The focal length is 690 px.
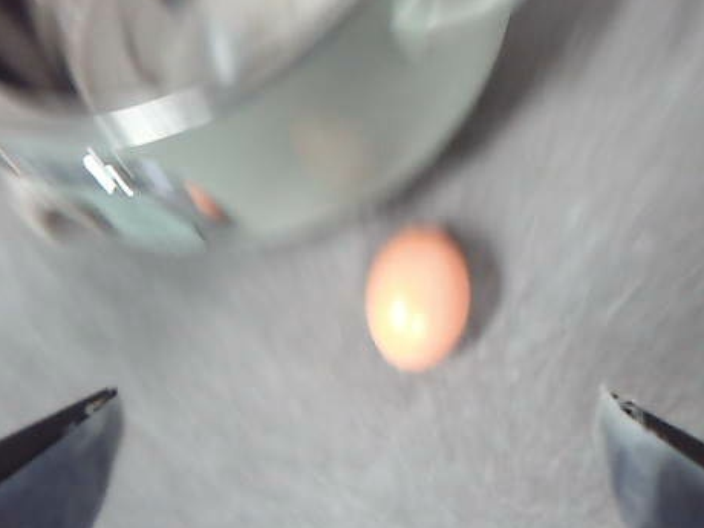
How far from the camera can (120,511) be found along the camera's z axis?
33.0cm

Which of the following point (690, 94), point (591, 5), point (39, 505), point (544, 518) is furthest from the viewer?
point (591, 5)

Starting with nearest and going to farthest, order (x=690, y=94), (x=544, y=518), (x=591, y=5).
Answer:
(x=544, y=518) → (x=690, y=94) → (x=591, y=5)

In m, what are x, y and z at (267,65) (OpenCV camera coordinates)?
(-0.025, -0.060, 0.208)

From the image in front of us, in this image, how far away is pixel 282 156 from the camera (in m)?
0.243

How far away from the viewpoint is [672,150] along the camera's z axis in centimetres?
29.3

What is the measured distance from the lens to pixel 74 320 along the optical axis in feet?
1.198

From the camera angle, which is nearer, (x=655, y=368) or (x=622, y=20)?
(x=655, y=368)

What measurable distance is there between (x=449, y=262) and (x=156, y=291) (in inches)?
6.29

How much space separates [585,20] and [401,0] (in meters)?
0.144

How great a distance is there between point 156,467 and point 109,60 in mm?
195

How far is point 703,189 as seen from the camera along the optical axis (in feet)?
0.934

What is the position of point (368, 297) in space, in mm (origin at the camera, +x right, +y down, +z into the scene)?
(7, 14, 288)

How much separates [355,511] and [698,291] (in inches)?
6.68

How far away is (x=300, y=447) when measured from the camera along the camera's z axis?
31.1 cm

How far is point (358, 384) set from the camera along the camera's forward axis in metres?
0.311

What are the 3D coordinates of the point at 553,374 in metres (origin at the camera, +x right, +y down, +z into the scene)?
(0.084, 0.046, 0.285)

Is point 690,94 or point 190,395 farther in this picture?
point 190,395

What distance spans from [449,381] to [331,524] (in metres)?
0.080

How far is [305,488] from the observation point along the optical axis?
30.6 centimetres

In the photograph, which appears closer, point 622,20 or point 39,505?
point 39,505

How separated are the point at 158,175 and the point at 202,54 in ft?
0.468

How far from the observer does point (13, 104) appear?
24.4 cm
